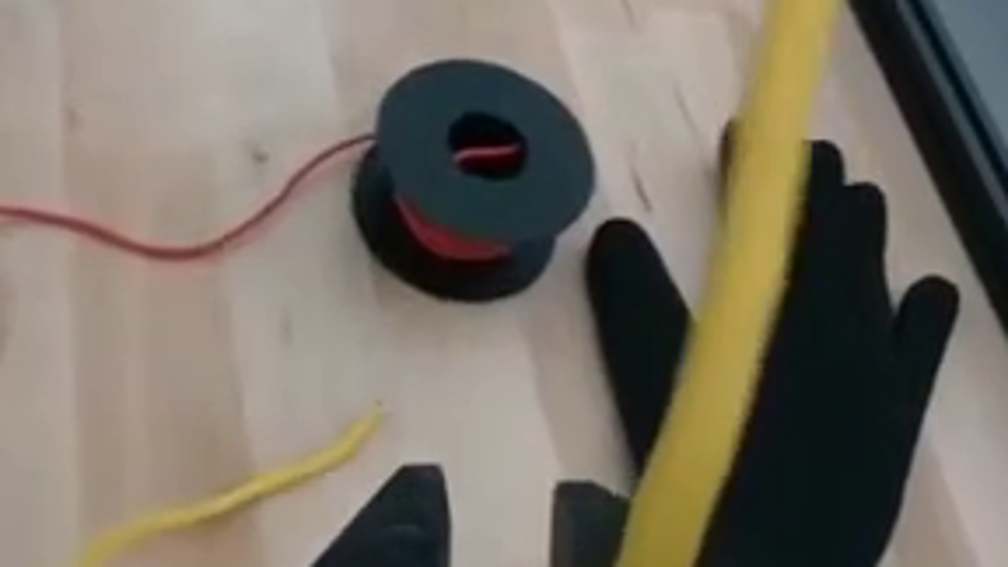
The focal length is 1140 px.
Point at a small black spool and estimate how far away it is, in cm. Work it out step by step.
Location: (505, 201)
Edges: (416, 288), (521, 78)
Size in the image = sqrt((521 - 416)**2 + (288 - 78)**2) = 235 px
Real size ~ 7.2 cm
Distance from the camera = focal length * real size / size in the image = 1140 * 7.2 / 235 = 34.9 cm
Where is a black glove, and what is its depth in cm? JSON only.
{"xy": [824, 460], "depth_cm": 33.3}
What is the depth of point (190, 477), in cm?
29.7
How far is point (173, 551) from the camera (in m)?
0.29
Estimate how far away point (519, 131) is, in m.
0.34
